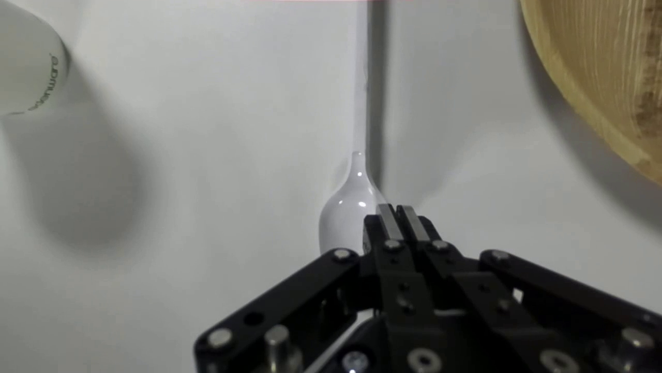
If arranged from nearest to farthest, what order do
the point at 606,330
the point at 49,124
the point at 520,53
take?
the point at 606,330 < the point at 520,53 < the point at 49,124

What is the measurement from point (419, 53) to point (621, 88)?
0.090 metres

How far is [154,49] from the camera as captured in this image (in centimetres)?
18.2

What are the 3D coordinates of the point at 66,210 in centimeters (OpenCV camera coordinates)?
(-14.6, 1.4, 19.9)

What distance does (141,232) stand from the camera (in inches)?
7.72

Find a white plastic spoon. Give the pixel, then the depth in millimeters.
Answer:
(344, 220), 179 millimeters

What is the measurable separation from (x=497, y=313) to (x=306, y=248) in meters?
0.113

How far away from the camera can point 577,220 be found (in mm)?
171

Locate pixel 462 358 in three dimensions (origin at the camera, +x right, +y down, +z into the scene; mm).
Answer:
(30, 38, 77)

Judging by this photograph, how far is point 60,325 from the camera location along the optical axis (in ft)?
0.686

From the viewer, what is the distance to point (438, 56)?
168mm

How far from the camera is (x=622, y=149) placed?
0.457 ft

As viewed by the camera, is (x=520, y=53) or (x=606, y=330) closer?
(x=606, y=330)

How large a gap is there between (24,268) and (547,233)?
28.7cm

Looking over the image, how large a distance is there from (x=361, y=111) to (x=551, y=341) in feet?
0.413

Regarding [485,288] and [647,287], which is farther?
[647,287]

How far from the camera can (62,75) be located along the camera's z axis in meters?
0.186

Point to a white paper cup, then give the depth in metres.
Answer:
(29, 62), 0.165 metres

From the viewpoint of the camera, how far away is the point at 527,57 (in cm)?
16.4
